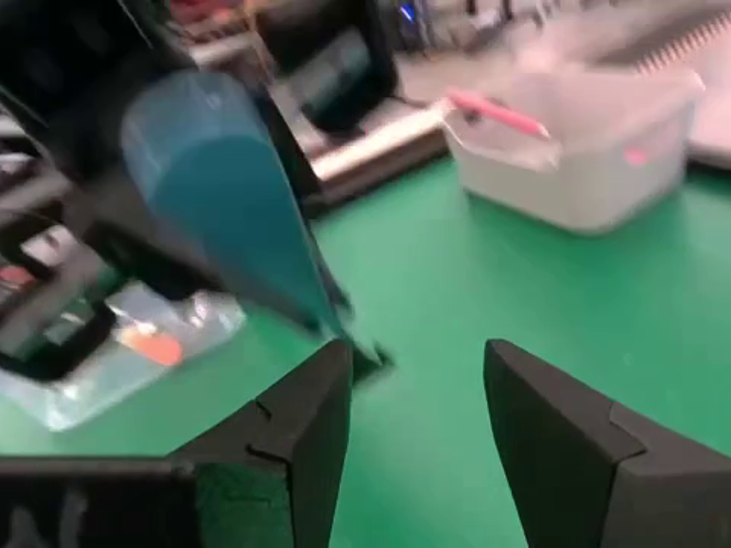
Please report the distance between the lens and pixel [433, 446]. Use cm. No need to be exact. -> Approx. 29 centimeters
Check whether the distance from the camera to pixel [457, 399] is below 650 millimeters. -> Yes
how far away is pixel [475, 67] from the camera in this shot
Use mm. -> Approx. 3922 millimeters
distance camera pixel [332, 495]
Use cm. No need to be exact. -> Approx. 9 centimeters
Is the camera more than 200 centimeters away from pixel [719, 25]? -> Yes
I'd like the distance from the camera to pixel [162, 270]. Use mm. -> Approx. 177 millimeters
